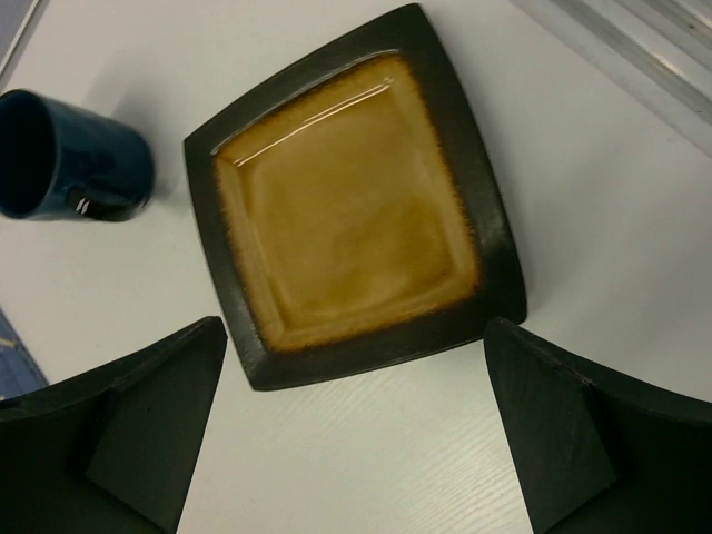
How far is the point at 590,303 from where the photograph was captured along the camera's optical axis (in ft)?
0.783

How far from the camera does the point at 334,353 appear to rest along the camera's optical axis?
0.913 feet

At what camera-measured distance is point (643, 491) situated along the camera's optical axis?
0.066 meters

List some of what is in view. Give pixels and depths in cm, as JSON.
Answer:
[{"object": "mug", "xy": [78, 156], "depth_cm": 29.7}]

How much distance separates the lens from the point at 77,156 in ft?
0.972

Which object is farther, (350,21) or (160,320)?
(160,320)

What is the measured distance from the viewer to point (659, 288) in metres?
0.225

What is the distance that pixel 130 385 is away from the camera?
3.51 inches

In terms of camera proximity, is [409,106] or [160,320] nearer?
[409,106]

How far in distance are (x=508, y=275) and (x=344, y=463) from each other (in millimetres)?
170

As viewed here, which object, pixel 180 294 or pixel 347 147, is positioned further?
pixel 180 294

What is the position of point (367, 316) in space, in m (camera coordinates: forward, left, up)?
(0.276, -0.010, -0.032)

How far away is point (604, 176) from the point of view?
235 millimetres

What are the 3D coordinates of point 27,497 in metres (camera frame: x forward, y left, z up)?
(0.064, 0.048, -0.034)

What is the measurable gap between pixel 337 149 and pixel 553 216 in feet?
0.456

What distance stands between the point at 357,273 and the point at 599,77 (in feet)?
0.577

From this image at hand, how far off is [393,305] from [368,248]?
40 millimetres

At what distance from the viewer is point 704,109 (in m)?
0.219
